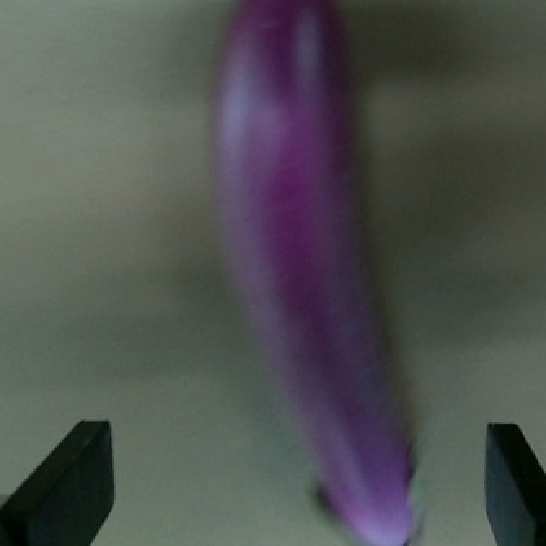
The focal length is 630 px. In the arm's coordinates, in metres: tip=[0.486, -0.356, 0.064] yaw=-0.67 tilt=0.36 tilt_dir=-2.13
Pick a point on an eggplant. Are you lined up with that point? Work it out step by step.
Eggplant: at (305, 307)
Where the gripper would land: (302, 332)
Gap right in the picture ~ 0.001 m
Gap up in the picture ~ 0.010 m
Picture right, in the arm's axes = (cos(yaw), sin(yaw)) = (cos(-0.67), sin(-0.67)) = (0.784, -0.621)
Picture up, in the arm's axes = (-sin(yaw), cos(yaw)) = (0.621, 0.784)
Move = gap right * picture right + gap up * picture up = 0.001 * (0.784, -0.621) + 0.010 * (0.621, 0.784) = (0.007, 0.007) m
Target = tip + move = (0.486, -0.356) + (0.007, 0.007) = (0.493, -0.349) m
Distance to move = sqrt(0.007**2 + 0.007**2) = 0.010 m
Lined up (within 0.02 m)? 0.010 < 0.02, so yes
